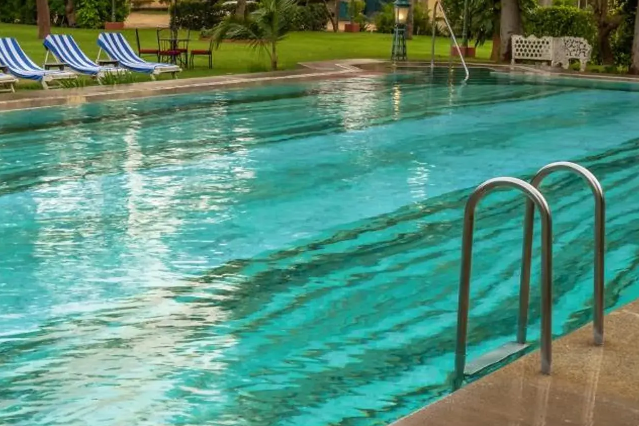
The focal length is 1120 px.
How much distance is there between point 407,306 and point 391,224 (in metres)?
2.16

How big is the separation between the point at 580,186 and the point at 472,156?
1955mm

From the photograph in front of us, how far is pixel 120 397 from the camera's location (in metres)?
5.05

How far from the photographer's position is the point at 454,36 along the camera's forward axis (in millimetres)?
26819

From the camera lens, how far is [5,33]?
30.7 meters

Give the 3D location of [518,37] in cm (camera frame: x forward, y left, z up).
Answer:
(2355, -402, 360)

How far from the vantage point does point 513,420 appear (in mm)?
4113

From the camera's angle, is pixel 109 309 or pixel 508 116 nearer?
pixel 109 309

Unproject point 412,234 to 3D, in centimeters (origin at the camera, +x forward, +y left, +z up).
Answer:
(852, -68, -16)

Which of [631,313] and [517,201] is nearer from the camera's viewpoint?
[631,313]

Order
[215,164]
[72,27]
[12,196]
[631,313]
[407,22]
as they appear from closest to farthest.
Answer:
1. [631,313]
2. [12,196]
3. [215,164]
4. [407,22]
5. [72,27]

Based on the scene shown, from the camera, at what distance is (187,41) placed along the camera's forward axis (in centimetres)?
2144

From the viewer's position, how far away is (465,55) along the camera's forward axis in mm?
27586

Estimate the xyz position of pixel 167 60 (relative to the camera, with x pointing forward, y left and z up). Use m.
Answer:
(22.73, 3.12, 3.11)

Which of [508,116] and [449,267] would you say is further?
[508,116]

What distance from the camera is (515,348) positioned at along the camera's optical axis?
207 inches

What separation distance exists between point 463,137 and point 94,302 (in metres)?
7.99

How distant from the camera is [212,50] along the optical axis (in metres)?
23.1

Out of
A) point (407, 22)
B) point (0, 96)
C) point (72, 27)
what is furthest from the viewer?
point (72, 27)

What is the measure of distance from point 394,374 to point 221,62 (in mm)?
18332

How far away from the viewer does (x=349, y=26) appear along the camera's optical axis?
43704mm

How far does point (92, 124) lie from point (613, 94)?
9547mm

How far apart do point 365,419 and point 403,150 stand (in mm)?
7744
